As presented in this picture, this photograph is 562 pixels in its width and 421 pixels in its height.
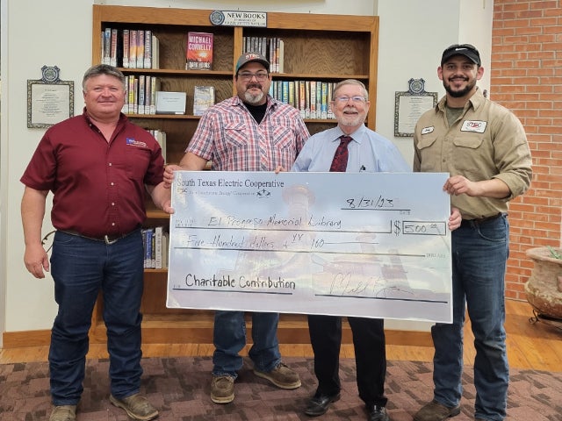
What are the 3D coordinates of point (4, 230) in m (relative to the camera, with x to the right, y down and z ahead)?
(-1.76, 0.13, 3.20)

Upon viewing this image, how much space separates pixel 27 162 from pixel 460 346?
109 inches

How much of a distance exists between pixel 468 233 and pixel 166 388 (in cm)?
175

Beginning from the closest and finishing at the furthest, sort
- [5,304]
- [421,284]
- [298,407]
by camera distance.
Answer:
[421,284], [298,407], [5,304]

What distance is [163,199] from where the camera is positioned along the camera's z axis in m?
2.36

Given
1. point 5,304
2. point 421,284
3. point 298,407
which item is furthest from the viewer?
point 5,304

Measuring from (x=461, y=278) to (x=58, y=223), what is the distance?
71.0 inches

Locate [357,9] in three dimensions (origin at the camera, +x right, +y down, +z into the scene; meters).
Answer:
(0.55, -1.44, 3.59)

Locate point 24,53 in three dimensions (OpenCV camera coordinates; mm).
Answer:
(-1614, -985, 3162)

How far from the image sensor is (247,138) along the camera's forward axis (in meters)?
2.54

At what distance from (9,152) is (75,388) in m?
1.65

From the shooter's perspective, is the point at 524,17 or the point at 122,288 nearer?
the point at 122,288

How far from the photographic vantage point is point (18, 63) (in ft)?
10.4

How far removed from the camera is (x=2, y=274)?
3258 millimetres

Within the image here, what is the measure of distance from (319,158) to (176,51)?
1916 mm

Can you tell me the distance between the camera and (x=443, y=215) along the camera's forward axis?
6.67ft

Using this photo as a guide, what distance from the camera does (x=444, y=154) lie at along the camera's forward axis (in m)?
2.22

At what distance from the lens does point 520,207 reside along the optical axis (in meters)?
4.72

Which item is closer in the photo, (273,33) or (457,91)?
(457,91)

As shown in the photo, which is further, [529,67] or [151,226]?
[529,67]

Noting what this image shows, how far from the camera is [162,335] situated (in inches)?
137

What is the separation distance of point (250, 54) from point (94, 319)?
6.81 feet

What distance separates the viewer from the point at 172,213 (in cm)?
222
